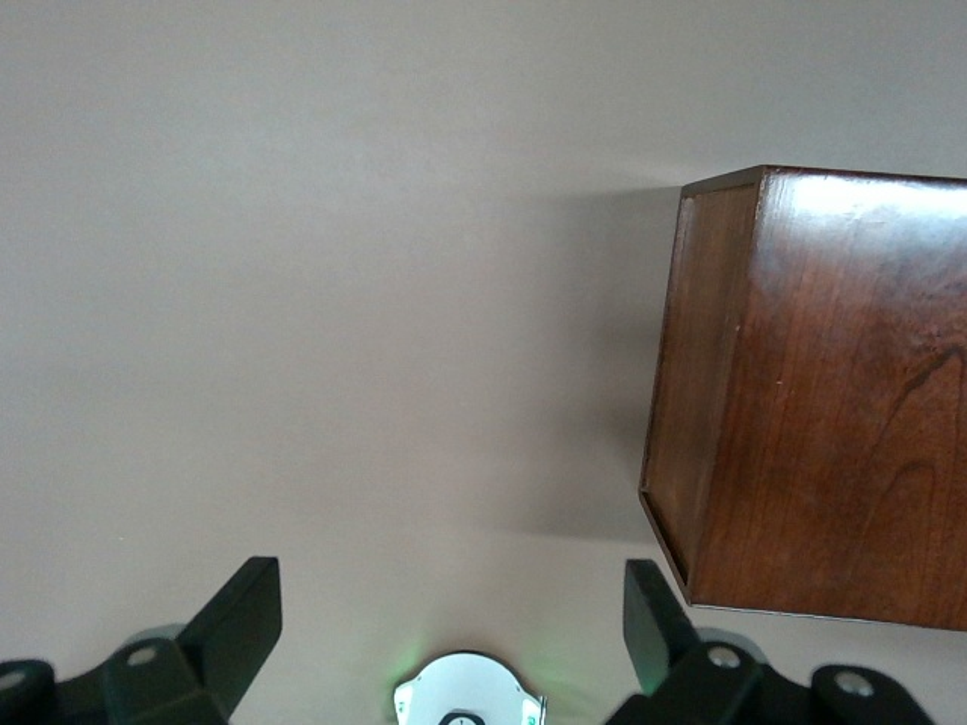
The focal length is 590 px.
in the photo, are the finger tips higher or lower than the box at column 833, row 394 In the photo, the finger tips appear lower than the box at column 833, row 394.
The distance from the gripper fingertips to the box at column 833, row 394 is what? Around 37.8 cm, I'd say.
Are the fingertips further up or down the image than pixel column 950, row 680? In the image, the fingertips appear further up.
